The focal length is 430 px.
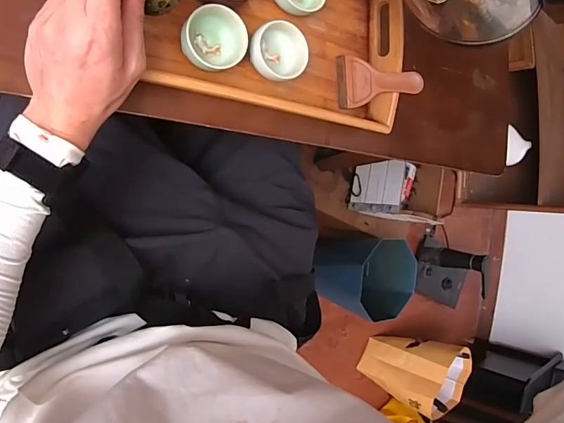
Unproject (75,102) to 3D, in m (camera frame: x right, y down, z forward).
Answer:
(-0.138, -0.072, 0.261)

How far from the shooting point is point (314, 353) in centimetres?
130.7

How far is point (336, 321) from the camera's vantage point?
1.347 meters

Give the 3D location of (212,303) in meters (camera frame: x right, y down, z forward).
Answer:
(-0.076, 0.105, 0.479)

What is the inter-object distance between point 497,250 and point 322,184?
1.270m

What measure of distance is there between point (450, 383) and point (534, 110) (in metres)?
1.047

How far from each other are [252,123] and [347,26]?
0.169 meters

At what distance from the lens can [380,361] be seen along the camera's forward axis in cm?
140.5

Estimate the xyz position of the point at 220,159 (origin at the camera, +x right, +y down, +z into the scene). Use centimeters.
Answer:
(-8.0, -6.7, 55.9)

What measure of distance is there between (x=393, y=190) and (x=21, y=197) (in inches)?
32.51

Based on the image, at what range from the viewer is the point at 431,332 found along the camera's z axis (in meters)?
1.653

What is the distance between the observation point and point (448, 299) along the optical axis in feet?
5.498

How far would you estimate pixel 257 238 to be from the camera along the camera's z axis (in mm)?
507

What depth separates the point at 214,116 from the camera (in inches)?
15.47

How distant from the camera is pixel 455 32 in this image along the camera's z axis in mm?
340

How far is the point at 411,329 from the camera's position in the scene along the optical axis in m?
1.596
